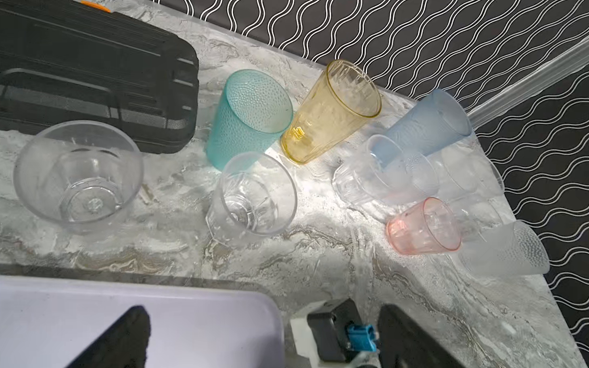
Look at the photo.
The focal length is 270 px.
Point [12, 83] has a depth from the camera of 8.0 in.
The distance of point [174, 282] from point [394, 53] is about 24.1 in.
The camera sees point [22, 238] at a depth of 8.8 in.
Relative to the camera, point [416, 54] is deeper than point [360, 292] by 9.4 in.
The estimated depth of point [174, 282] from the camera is 10.8 in.
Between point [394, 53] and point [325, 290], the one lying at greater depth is point [394, 53].
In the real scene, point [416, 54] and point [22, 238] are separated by 28.9 in, point to point.
